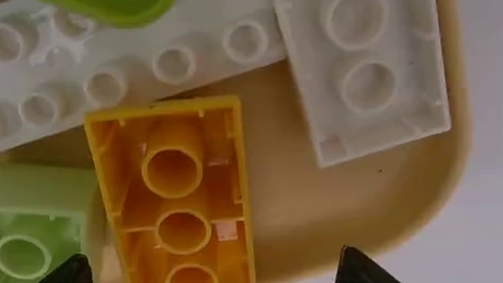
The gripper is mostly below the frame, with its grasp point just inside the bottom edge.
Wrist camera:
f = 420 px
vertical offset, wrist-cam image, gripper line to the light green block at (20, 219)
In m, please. 0.008 m up.
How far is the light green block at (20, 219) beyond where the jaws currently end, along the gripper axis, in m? 0.009 m.
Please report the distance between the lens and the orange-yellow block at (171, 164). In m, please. 0.097 m.
